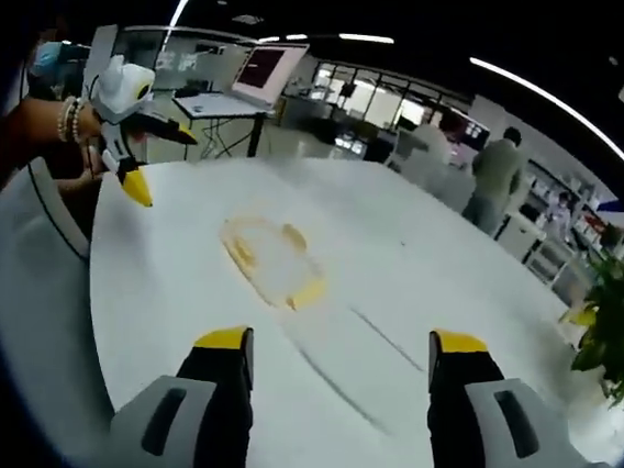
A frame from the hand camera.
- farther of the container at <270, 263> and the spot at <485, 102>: The spot at <485, 102>.
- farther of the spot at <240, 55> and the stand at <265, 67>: The spot at <240, 55>.
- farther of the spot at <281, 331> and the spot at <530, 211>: The spot at <530, 211>.
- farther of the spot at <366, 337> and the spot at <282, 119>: The spot at <282, 119>.
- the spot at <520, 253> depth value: 1.86 m.
